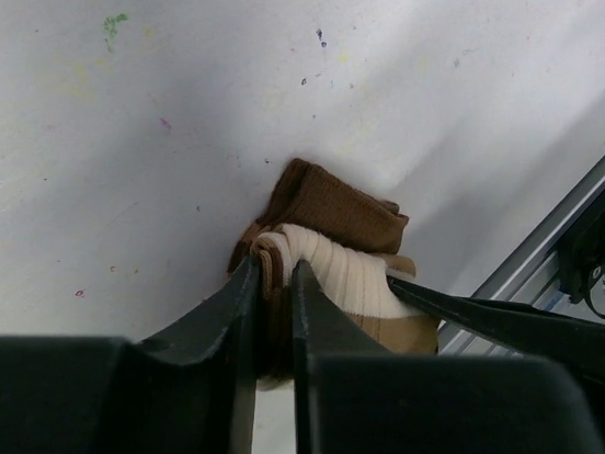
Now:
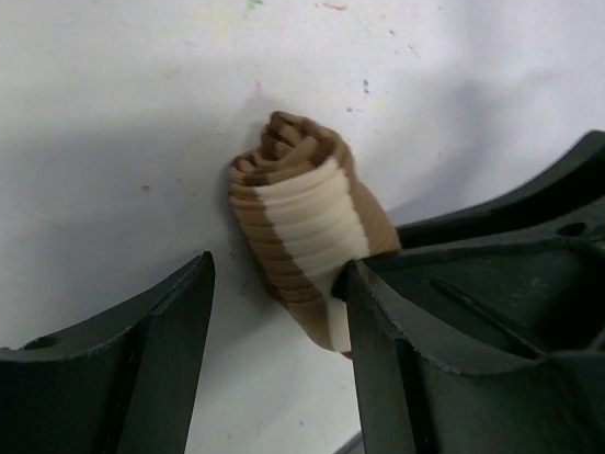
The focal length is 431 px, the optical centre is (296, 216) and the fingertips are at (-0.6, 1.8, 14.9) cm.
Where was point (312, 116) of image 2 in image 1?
[250, 115]
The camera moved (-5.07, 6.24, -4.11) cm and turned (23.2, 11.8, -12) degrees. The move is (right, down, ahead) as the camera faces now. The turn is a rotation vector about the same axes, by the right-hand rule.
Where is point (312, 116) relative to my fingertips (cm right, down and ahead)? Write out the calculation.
In image 1: (250, 115)
Lens distortion: small
With the camera's turn undone = (250, 115) rotated by (-23.2, -11.8, 12) degrees = (162, 274)
Parallax in y = 274 - 116 = 158 px
Pixels from centre = 274 - 216 = 58 px
Depth = (focal length * move down - pixels from centre * move ahead) / parallax = (431 * 6.24 - 58 * (-4.11)) / 158 = (2689.44 - (-238.38)) / 158 = 2927.82 / 158 = 18.5 cm
Right of the camera = (x - centre x) * depth / focal length = (312 - 296) * 18.5 / 431 = 0.7 cm
Down from the camera = (y - centre y) * depth / focal length = (116 - 216) * 18.5 / 431 = -4.3 cm
Offset = (right, down, depth) - fingertips = (0.7, -4.3, 18.5) - (-0.6, 1.8, 14.9) = (1.3, -6.1, 3.6) cm
Between the fingers? no
